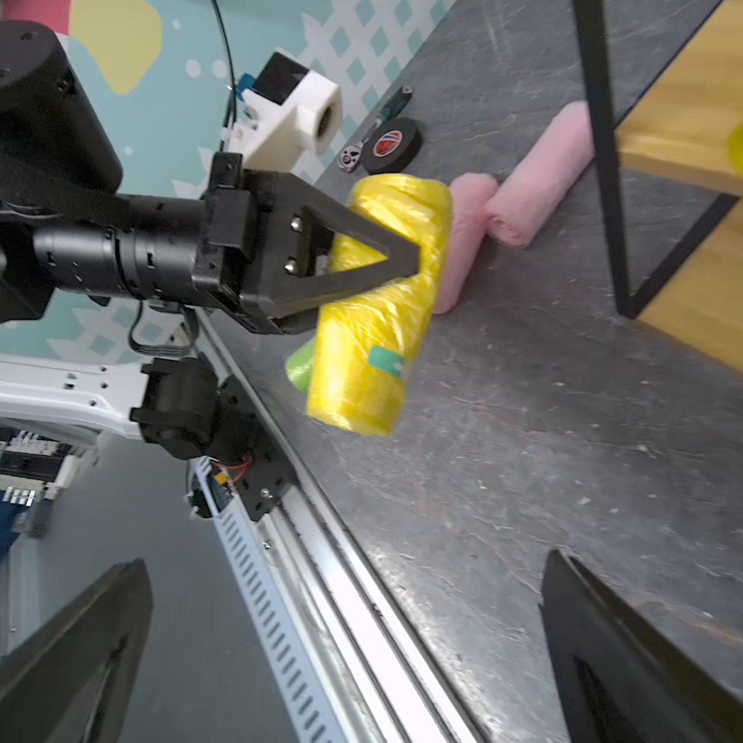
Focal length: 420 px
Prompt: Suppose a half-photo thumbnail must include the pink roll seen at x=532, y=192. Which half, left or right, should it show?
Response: right

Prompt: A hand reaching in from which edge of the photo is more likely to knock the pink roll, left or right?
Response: right

